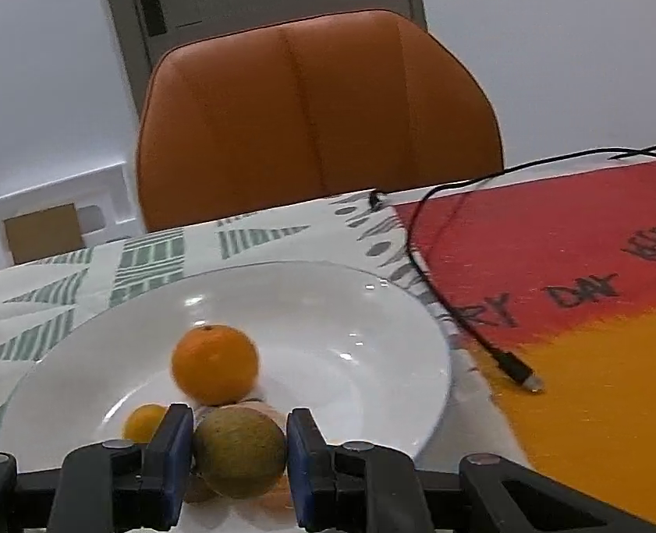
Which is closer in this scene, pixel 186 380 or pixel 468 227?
pixel 186 380

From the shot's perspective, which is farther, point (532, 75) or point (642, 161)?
point (532, 75)

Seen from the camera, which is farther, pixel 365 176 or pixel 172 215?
pixel 365 176

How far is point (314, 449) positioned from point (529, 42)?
1.205m

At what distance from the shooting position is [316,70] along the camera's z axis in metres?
0.767

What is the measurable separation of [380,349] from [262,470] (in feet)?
0.539

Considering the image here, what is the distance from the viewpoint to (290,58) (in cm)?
76.8

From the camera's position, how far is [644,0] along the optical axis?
0.716m

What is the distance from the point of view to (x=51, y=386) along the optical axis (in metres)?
0.268

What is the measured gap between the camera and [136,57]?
1527mm

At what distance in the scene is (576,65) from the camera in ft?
3.183

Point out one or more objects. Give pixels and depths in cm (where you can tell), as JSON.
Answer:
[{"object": "small brown-green round fruit", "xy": [239, 451], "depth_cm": 11.4}, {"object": "tangerine", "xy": [215, 365], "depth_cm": 27.0}, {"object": "black cable", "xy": [515, 367]}, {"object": "plate", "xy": [383, 342], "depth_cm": 27.5}, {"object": "small yellow fruit", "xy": [145, 423]}]

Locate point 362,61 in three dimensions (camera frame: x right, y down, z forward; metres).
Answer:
(0.052, -0.279, 0.763)

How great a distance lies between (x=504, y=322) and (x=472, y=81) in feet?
1.662

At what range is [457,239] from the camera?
0.430m

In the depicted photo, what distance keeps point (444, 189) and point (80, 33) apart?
138.2cm

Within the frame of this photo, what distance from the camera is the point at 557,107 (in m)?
1.088

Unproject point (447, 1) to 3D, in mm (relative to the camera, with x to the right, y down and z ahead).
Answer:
(341, -711, 1446)
